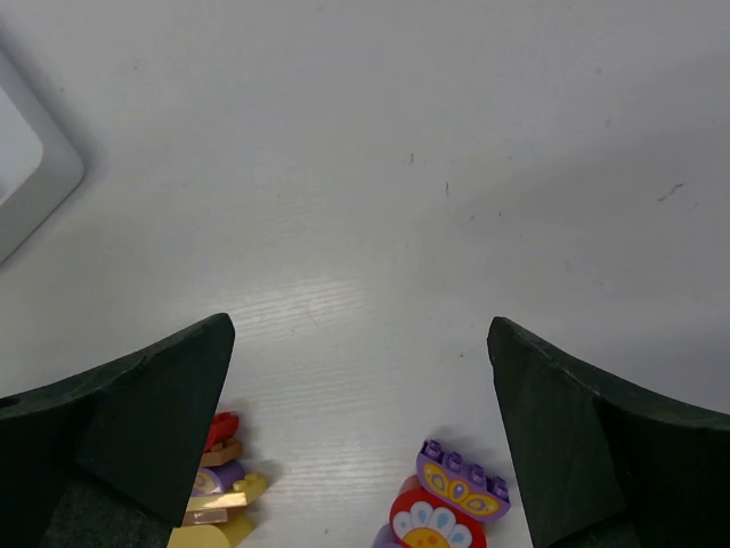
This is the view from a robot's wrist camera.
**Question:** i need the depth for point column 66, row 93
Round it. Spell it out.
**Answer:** Forty-one centimetres

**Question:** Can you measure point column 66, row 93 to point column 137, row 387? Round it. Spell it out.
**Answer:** Forty-four centimetres

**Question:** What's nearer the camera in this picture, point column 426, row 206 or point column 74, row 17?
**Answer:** Point column 426, row 206

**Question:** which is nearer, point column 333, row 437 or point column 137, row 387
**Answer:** Point column 137, row 387

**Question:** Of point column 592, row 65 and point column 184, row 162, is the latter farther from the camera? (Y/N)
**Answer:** Y

